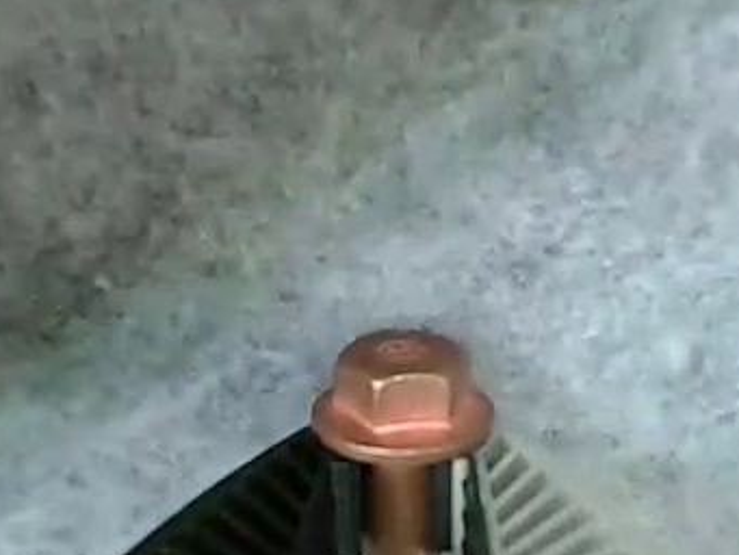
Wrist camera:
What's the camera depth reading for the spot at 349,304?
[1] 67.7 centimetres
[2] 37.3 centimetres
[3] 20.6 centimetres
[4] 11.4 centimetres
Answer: [4] 11.4 centimetres
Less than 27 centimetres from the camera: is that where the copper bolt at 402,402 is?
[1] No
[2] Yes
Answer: [2] Yes
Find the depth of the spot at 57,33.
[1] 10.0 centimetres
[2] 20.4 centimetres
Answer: [1] 10.0 centimetres
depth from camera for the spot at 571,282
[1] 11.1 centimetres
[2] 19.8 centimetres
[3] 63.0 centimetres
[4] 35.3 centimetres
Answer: [1] 11.1 centimetres
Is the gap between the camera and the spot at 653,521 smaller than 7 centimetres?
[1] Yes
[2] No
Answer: [2] No
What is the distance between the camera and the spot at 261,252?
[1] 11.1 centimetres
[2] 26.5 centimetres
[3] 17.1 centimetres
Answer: [1] 11.1 centimetres
